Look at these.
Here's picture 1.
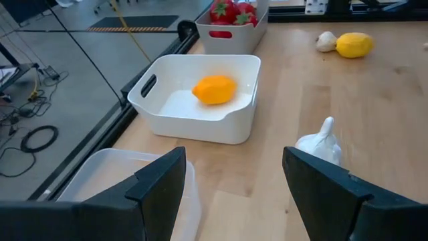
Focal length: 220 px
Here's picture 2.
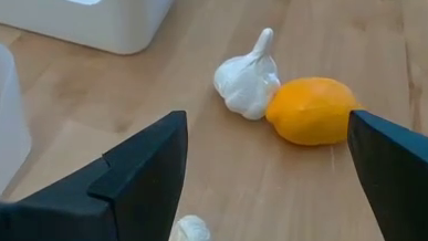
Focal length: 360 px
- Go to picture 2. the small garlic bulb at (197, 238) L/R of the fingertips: Left.
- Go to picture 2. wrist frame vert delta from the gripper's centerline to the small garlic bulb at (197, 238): Down by 10.9 centimetres.
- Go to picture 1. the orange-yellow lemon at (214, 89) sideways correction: Left by 1.4 centimetres.
